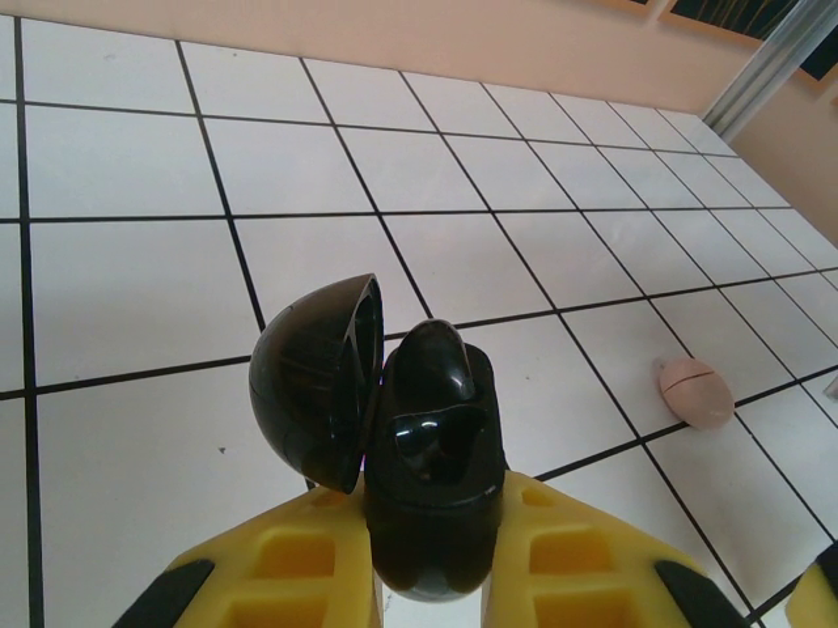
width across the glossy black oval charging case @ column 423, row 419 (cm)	5
